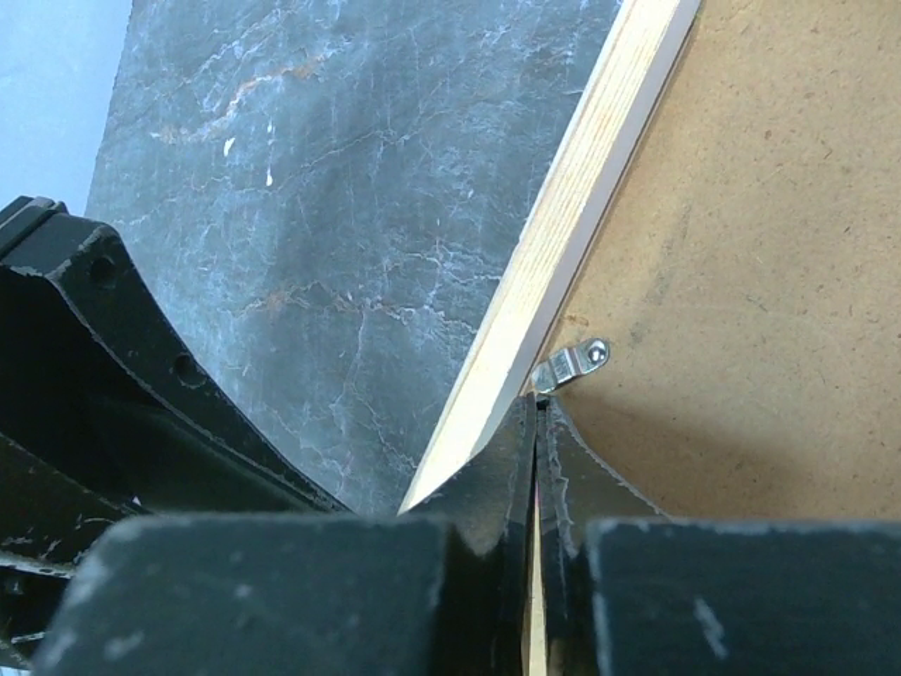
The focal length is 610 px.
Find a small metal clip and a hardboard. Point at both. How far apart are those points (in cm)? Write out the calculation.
Small metal clip: pixel (577, 359), depth ≈ 15.1 cm
Hardboard: pixel (859, 288), depth ≈ 11.5 cm
Offset in the image plane ≈ 5.3 cm
Depth offset = 15.1 − 11.5 = 3.6 cm
Total distance = √(offset in the image plane² + depth offset²) = √(5.3² + 3.6²) = 6.4 cm
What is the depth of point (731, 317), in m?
0.13
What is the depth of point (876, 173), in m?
0.11
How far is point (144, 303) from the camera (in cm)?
14.8
